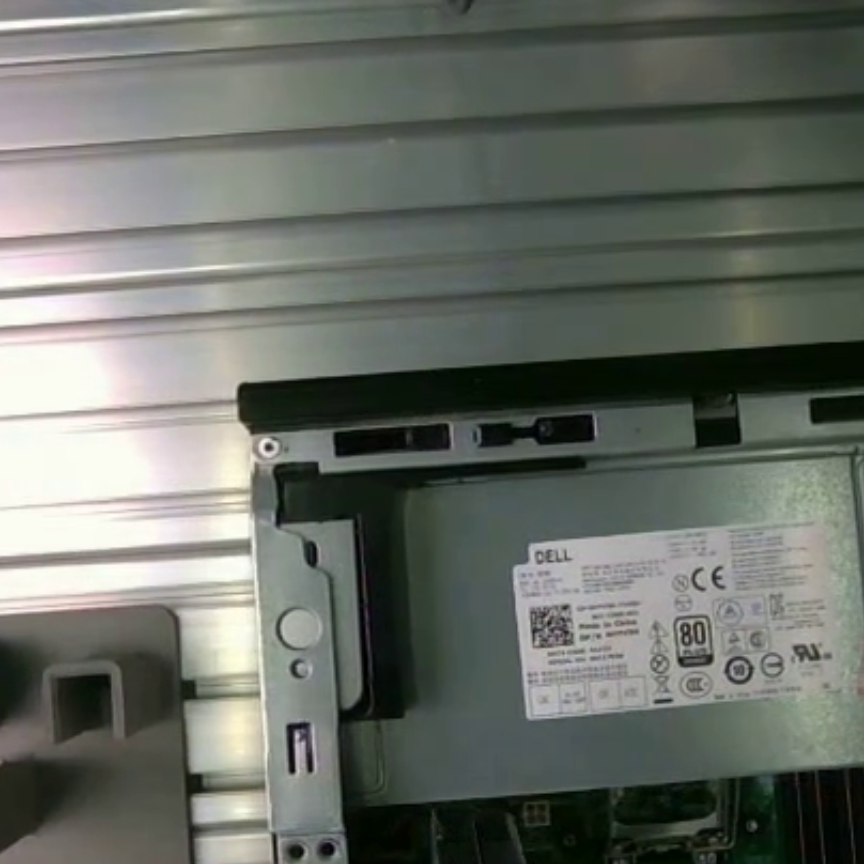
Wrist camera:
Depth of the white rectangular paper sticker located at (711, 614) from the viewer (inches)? 8.1 inches
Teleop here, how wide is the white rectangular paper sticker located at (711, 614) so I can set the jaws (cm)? 4.2 centimeters
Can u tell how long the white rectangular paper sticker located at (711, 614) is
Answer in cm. 7.7 centimeters
